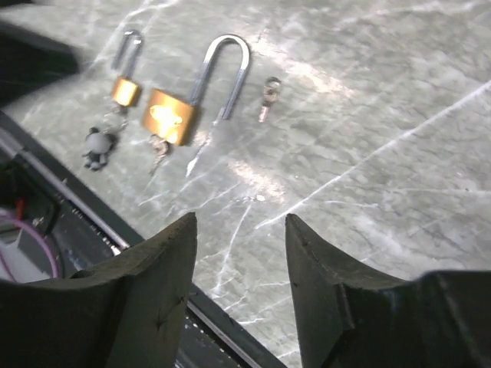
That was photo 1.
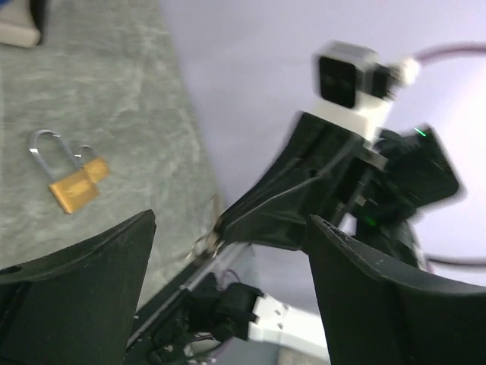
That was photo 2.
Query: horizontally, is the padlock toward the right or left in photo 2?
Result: left
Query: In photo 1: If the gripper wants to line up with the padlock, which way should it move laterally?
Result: left
